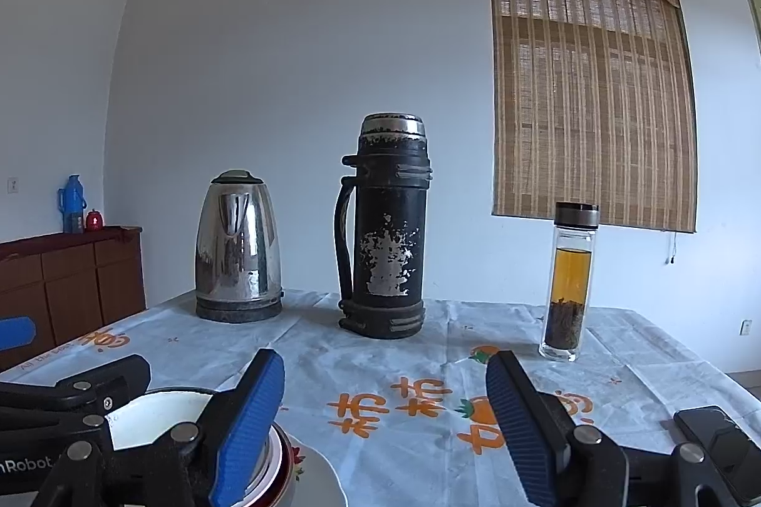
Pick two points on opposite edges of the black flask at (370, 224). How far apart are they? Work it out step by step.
True span ≈ 14.1 cm
Edges: (334, 223), (424, 227)
Span in the image = √((424 - 334)² + (227 - 223)²) = 90 px
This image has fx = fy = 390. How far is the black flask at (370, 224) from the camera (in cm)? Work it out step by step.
Depth = focal length · true span / span in the image = 390 · 14.1 / 90 = 61.1 cm
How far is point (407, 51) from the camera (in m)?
1.708
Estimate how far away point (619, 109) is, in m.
1.588
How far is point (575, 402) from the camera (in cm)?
36.6
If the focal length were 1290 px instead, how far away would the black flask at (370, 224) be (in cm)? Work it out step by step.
Depth = focal length · true span / span in the image = 1290 · 14.1 / 90 = 202.1 cm
